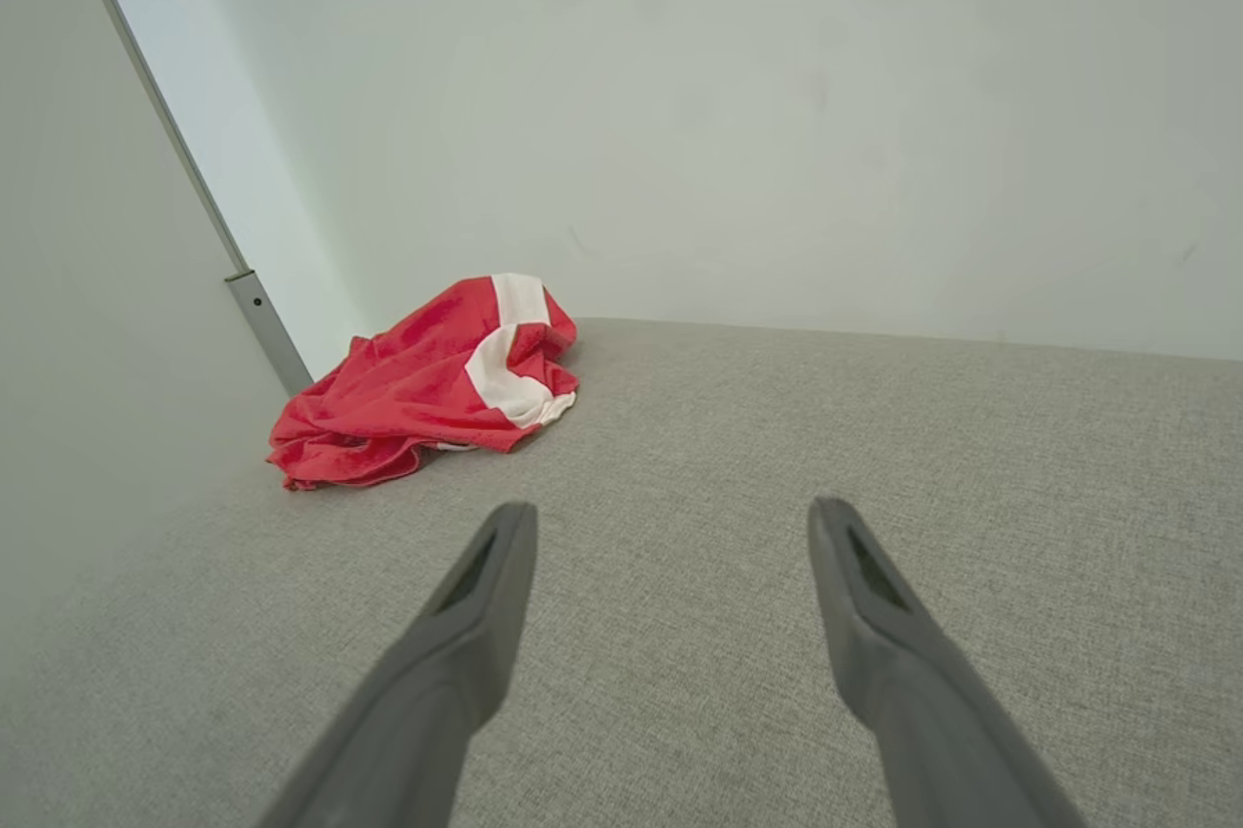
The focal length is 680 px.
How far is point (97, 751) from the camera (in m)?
0.27
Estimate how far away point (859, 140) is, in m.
0.55
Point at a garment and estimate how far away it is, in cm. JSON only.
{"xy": [446, 384], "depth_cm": 41.6}
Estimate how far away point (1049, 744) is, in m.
0.18
